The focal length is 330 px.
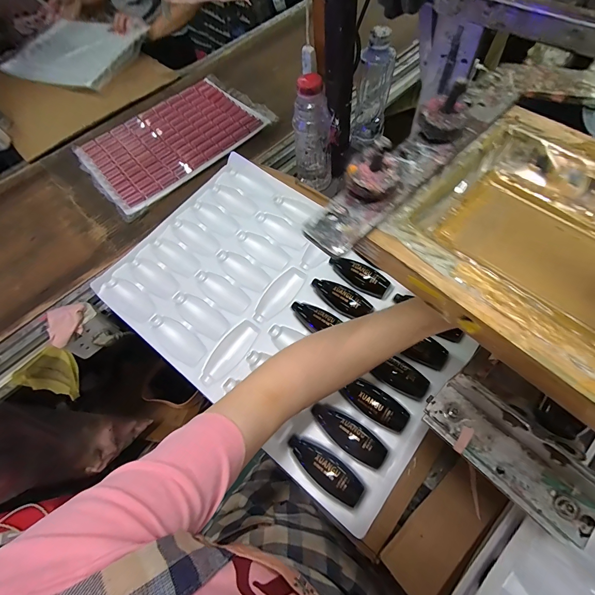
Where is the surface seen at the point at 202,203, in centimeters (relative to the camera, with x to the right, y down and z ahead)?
(-18.0, -17.9, 61.9)

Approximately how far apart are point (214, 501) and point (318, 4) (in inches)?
23.56

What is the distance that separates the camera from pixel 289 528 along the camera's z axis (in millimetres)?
437

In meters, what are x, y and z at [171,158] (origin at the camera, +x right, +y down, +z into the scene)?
(-0.300, -0.331, 0.778)

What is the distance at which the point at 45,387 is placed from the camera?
0.654 m

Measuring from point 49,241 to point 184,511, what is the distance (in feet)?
2.383

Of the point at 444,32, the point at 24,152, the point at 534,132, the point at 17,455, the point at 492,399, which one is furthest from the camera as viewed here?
the point at 24,152

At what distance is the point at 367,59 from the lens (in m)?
0.501

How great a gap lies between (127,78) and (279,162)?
61.2cm

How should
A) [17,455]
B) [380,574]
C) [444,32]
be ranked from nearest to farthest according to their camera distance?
[444,32], [380,574], [17,455]

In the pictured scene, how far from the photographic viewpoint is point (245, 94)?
2.929 feet

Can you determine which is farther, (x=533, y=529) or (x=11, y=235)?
(x=11, y=235)

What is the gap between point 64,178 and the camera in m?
0.806

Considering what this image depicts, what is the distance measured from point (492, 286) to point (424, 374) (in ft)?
0.936

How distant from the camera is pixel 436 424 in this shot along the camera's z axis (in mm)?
296

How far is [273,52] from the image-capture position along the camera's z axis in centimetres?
98.3

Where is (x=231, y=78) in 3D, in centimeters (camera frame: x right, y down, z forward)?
(-19.3, -64.3, 95.5)

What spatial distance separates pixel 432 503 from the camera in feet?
1.283

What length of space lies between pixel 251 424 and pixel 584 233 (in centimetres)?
29.4

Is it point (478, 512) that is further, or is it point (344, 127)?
point (344, 127)

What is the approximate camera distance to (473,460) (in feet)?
0.917

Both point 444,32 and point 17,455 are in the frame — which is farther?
point 17,455

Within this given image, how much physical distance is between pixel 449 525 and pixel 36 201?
3.380ft
